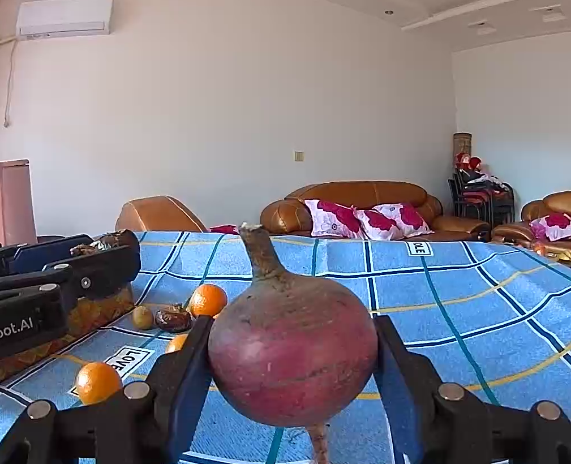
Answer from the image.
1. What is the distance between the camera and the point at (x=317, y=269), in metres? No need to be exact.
0.5 m
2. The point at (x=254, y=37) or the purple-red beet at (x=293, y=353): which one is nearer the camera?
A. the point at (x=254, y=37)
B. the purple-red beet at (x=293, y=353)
B
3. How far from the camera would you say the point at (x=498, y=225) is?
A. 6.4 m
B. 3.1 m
B
